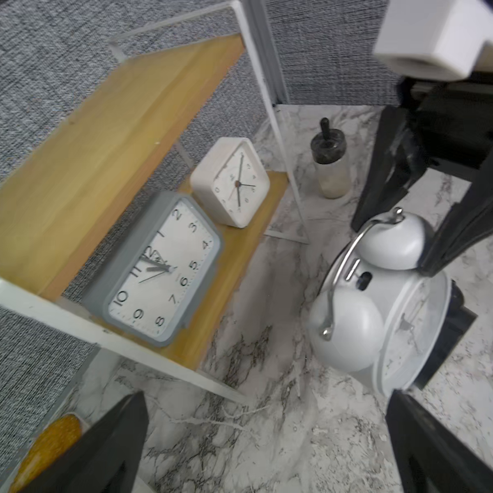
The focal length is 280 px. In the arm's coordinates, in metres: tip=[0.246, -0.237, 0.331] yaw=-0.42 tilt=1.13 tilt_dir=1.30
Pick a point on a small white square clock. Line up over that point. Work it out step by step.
Small white square clock: at (229, 180)
Going straight down, the gripper lands at: (344, 449)
Error right in the picture ≈ -0.075 m
Error up in the picture ≈ 0.254 m
Picture right, in the arm's axes = (cos(yaw), sin(yaw)) = (cos(-0.42), sin(-0.42)) = (0.913, -0.408)
Picture up, in the arm's axes = (-sin(yaw), cos(yaw)) = (0.408, 0.913)
Move = error right × picture right + error up × picture up = -0.075 × (0.913, -0.408) + 0.254 × (0.408, 0.913) = (0.035, 0.263) m
Goal = tip + move = (0.246, -0.237) + (0.035, 0.263) = (0.281, 0.026) m
Length of the move = √(0.035² + 0.263²) = 0.265 m
Lined up before the move (within 0.02 m)? 0.265 ≥ 0.02, so no
